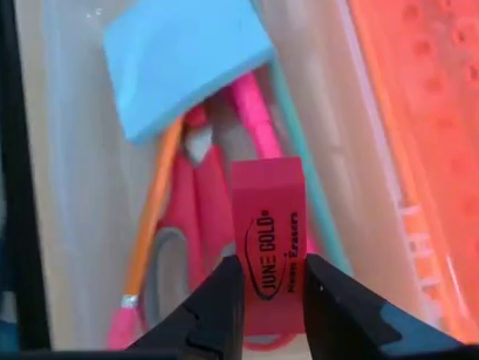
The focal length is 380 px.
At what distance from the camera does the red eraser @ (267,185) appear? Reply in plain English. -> The red eraser @ (267,185) lies at roughly 0.09 metres from the camera.
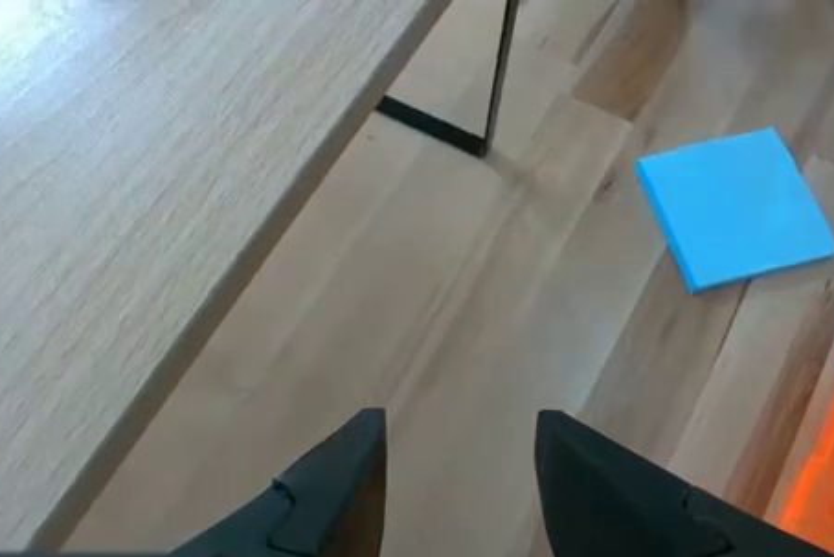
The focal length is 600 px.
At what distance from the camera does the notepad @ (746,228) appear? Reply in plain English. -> The notepad @ (746,228) lies at roughly 0.29 metres from the camera.
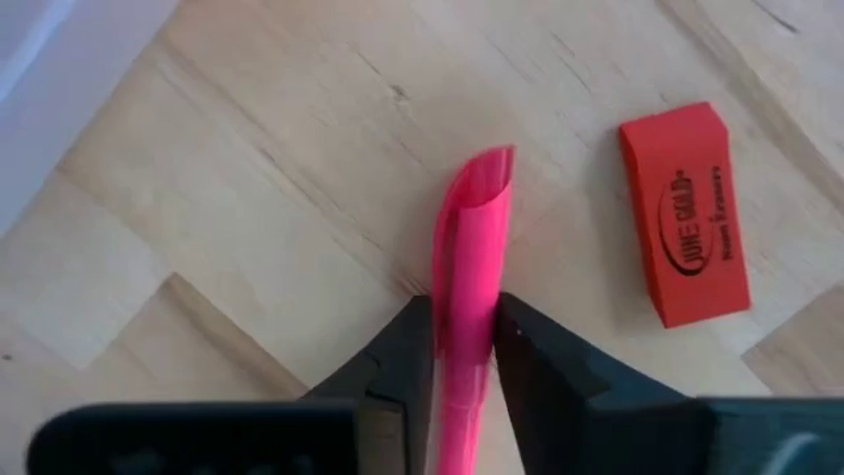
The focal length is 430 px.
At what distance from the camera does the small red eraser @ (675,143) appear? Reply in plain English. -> The small red eraser @ (675,143) lies at roughly 0.08 metres from the camera.
